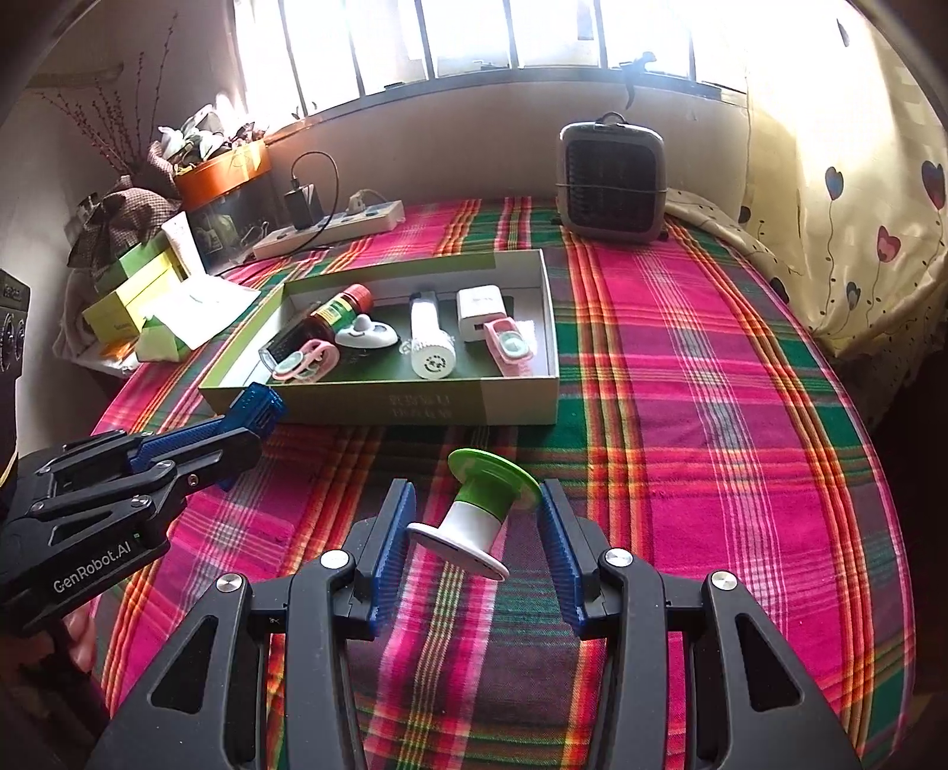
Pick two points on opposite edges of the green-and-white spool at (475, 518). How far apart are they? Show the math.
Physical size ≈ 3.4 cm
Opposite edges: (452, 563), (506, 459)
Size in pixels = √((506 − 452)² + (563 − 459)²) = 117 px
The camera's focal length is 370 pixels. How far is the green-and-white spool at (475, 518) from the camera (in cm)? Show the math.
Distance = focal length × physical size / size in pixels = 370 × 3.4 / 117 = 10.8 cm
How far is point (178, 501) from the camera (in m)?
0.095
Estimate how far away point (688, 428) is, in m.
0.176
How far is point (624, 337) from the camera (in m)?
0.237
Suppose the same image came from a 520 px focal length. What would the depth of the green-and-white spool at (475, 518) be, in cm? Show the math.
Distance = focal length × physical size / size in pixels = 520 × 3.4 / 117 = 15.1 cm
